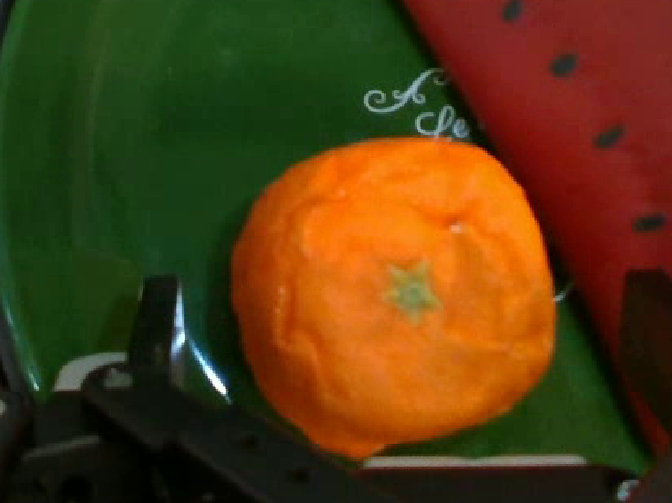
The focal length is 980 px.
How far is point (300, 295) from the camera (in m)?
0.178
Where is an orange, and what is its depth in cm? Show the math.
Position in the image: (394, 298)
Edges: (241, 333), (544, 247)
Apparent span = √((544 − 241)² + (333 − 247)²) = 315 px
Physical span ≈ 5.9 cm
Depth = focal length × physical span ÷ apparent span = 980 × 5.9 ÷ 315 = 18.4 cm
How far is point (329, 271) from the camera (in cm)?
17.7
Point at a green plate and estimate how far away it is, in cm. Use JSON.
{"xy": [199, 30], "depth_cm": 23.1}
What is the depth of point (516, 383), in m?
0.177
